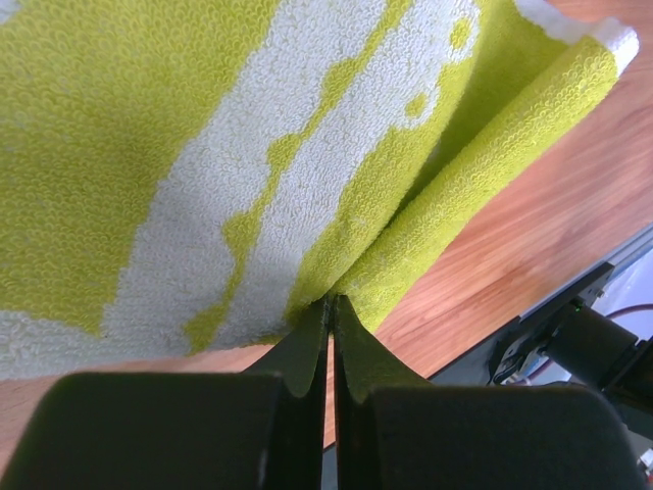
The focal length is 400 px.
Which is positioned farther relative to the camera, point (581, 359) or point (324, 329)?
point (581, 359)

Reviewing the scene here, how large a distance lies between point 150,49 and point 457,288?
7.90 inches

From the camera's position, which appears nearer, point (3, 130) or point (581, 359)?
point (3, 130)

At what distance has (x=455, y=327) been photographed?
260 millimetres

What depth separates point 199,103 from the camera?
0.264 feet

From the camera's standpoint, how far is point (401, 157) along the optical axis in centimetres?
11.8

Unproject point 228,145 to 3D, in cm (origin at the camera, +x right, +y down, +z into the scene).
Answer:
(-2.4, -2.3, 8.9)

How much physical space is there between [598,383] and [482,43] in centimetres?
34.3

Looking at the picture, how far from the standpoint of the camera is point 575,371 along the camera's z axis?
0.361 m

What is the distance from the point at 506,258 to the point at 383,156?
0.172m

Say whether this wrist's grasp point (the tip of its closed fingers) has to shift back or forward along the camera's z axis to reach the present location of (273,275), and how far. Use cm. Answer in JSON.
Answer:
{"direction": "back", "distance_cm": 3.2}

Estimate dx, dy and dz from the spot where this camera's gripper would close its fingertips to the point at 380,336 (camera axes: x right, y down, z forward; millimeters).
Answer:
(25, 25, 54)

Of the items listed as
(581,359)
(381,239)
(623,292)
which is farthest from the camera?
(623,292)

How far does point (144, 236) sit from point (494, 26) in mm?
112

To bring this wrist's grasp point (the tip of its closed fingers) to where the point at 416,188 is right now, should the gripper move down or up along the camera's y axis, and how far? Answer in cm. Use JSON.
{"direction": "up", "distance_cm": 4.0}

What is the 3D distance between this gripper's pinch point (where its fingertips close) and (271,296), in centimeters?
3.4

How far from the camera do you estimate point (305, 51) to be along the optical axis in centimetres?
8.8

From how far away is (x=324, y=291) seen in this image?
0.133 m

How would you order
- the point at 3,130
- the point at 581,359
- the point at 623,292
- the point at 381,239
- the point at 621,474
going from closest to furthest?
the point at 621,474 < the point at 3,130 < the point at 381,239 < the point at 581,359 < the point at 623,292

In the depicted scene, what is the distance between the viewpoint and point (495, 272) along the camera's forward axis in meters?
0.253

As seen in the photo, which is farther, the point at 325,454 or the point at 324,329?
the point at 324,329

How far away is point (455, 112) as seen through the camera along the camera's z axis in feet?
0.410

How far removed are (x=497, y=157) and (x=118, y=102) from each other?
0.101 metres

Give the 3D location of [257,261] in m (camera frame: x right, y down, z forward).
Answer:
(-0.021, 0.004, 0.111)

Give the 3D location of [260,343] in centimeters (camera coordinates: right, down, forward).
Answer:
(-2.4, 3.1, 13.1)

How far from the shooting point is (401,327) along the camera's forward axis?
0.212 metres

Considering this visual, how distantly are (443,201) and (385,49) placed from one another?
0.167 ft
